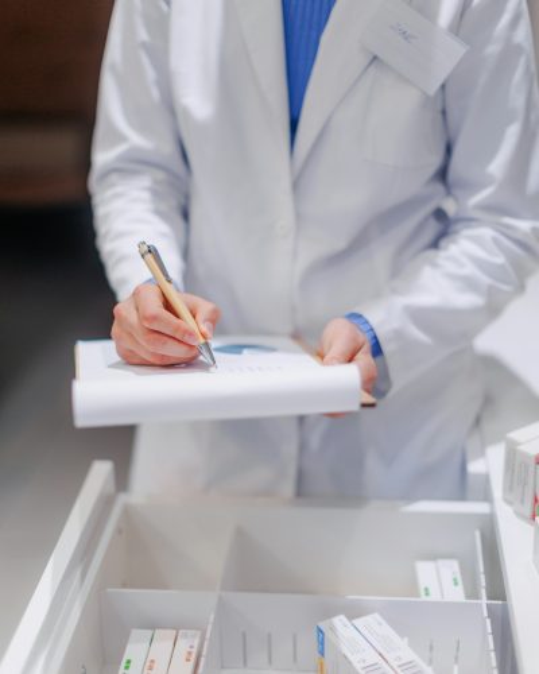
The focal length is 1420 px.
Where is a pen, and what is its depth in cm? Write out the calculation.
Position in the image: (174, 297)
Endpoints: (140, 241), (216, 365)
Apparent size = sqrt((216 - 140)**2 + (365 - 241)**2) = 145 px
Physical size ~ 12.0 cm
Distance from the camera = focal length * physical size / apparent size = 1420 * 12.0 / 145 = 117.5 cm
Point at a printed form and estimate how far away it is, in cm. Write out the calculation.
Position in the image: (210, 387)
Endpoints: (73, 390), (359, 379)
Apparent size = sqrt((359 - 73)**2 + (390 - 379)**2) = 286 px
Physical size ~ 21.4 cm
Distance from the camera = focal length * physical size / apparent size = 1420 * 21.4 / 286 = 106.3 cm
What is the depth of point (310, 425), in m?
1.408
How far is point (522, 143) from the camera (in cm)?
124.1
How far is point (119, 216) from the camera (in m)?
1.330
